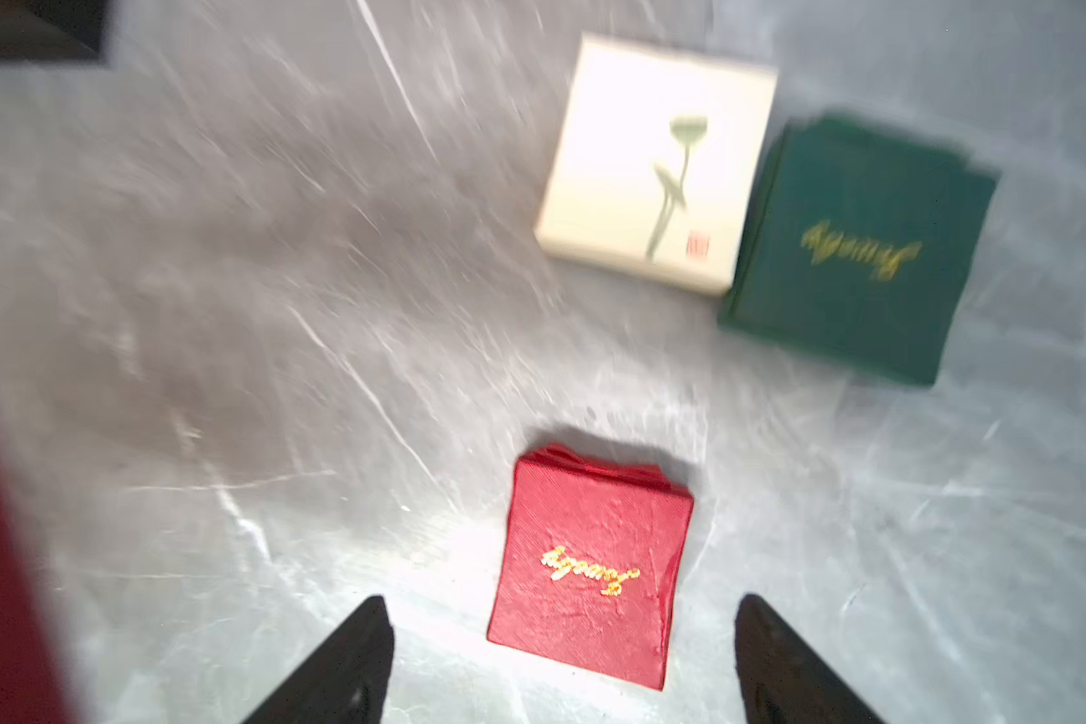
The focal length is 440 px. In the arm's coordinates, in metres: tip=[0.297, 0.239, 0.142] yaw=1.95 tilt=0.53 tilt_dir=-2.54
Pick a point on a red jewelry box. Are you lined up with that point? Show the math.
Red jewelry box: pixel (599, 516)
Going straight down, the gripper lands at: (595, 500)
Gap right in the picture ≈ 0.001 m
Gap up in the picture ≈ -0.007 m
Picture right, in the arm's axes = (cos(yaw), sin(yaw)) = (cos(1.95), sin(1.95)) = (-0.370, 0.929)
Picture up, in the arm's axes = (-sin(yaw), cos(yaw)) = (-0.929, -0.370)
Move = gap right × picture right + gap up × picture up = 0.001 × (-0.370, 0.929) + (-0.007) × (-0.929, -0.370) = (0.006, 0.004) m
Goal = tip + move = (0.297, 0.239) + (0.006, 0.004) = (0.303, 0.243) m
Length of the move = √(0.006² + 0.004²) = 0.007 m
Lined up (within 0.02 m)? 0.007 < 0.02, so yes
